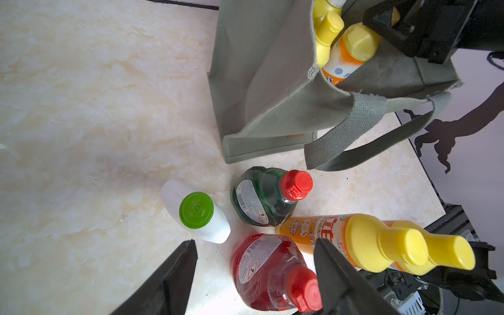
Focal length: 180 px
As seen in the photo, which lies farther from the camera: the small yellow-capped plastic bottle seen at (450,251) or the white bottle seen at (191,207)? The small yellow-capped plastic bottle
